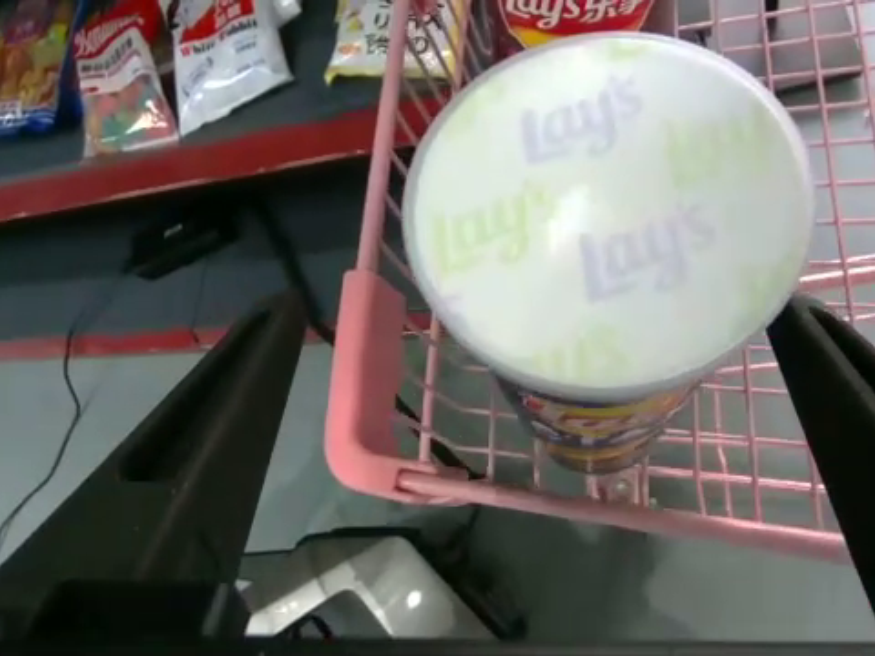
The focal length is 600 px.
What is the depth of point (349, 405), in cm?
19.5
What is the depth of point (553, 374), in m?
0.088
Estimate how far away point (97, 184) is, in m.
0.664
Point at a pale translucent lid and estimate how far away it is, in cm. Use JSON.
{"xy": [607, 194], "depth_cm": 8.8}
